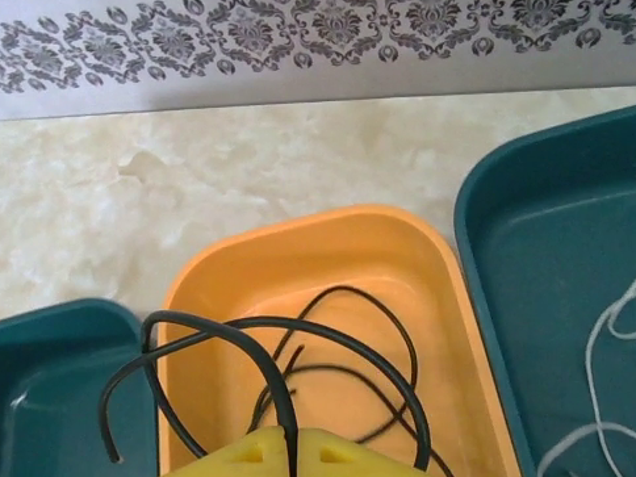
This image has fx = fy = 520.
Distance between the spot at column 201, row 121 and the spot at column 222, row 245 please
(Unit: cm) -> 17.3 centimetres
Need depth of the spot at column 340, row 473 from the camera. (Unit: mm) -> 72 millimetres
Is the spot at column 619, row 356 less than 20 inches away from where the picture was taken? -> Yes
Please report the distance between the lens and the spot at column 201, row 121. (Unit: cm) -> 42.7 centimetres
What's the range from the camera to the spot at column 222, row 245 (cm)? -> 29.3 centimetres
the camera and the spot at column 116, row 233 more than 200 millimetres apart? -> Yes
